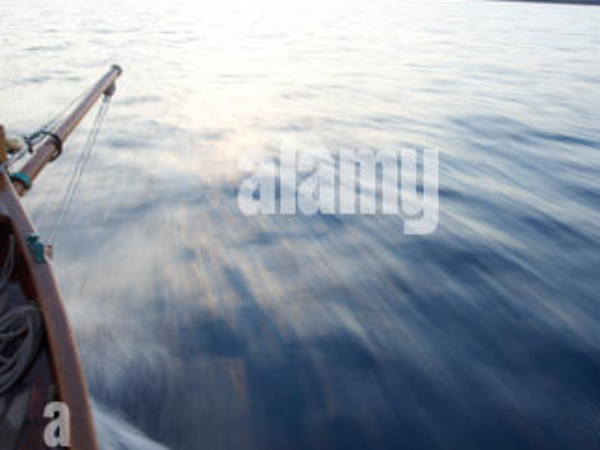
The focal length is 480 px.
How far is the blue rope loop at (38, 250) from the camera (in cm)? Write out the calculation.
Opposite edges: (32, 233), (43, 263)
Physical size ≈ 23.9 cm
Size in the image = √((43 - 32)² + (263 - 233)²) = 32 px
Distance = focal length · physical size / size in the image = 480 · 23.9 / 32 = 358.5 cm
